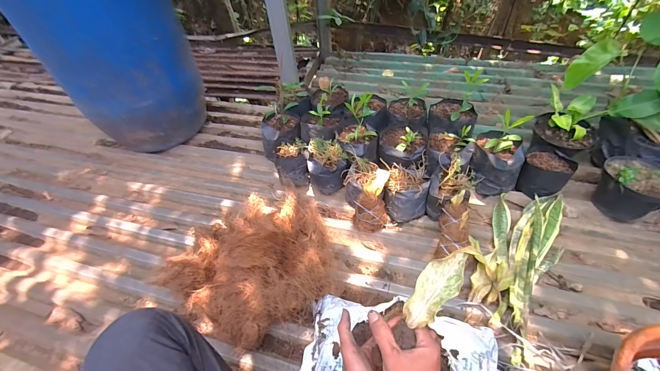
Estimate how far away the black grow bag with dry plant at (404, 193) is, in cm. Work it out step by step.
Endpoints: (400, 165), (400, 223)
Physical span: about 18.5 cm
Apparent span = 223 - 165 = 58 px
Focal length: about 300 px
Depth = focal length * physical span / apparent span = 300 * 18.5 / 58 = 95.7 cm
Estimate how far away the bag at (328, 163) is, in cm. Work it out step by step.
Endpoints: (327, 139), (327, 195)
Physical span: about 19.2 cm
Apparent span = 195 - 139 = 56 px
Depth = focal length * physical span / apparent span = 300 * 19.2 / 56 = 102.9 cm
